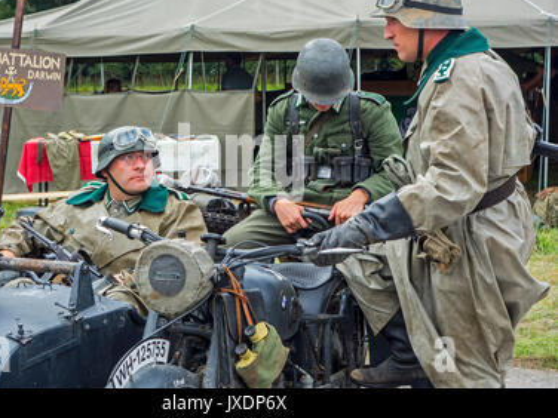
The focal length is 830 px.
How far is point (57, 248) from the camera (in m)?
3.83
